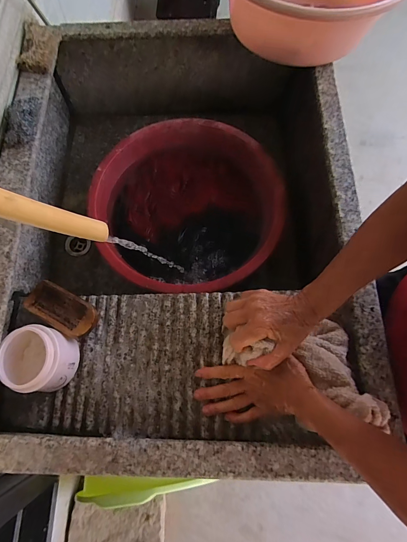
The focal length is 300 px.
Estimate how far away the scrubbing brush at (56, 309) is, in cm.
49.7
